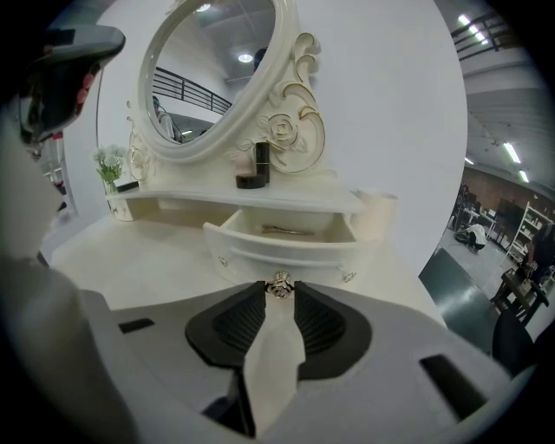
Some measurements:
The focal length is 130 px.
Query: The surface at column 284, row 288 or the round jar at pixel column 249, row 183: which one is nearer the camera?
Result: surface at column 284, row 288
